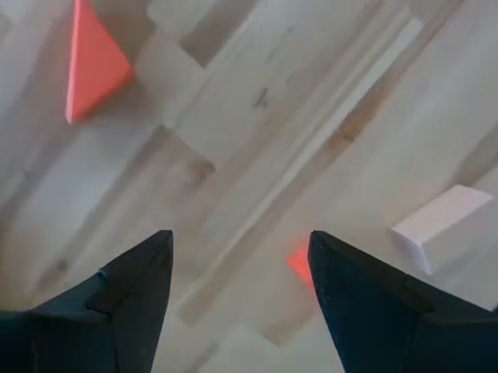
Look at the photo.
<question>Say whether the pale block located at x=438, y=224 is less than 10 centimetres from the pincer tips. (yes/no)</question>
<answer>no</answer>
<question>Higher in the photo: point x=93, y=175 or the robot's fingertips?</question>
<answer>point x=93, y=175</answer>
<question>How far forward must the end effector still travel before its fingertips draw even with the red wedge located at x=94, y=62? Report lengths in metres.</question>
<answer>0.070 metres</answer>
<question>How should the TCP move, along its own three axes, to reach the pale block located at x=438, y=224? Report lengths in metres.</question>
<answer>right: 0.137 metres, then down: 0.042 metres, then forward: 0.104 metres</answer>
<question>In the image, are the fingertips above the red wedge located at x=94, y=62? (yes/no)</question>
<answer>no</answer>
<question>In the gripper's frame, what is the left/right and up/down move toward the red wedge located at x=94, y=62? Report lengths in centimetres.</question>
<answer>left: 6.7 centimetres, then up: 5.8 centimetres</answer>
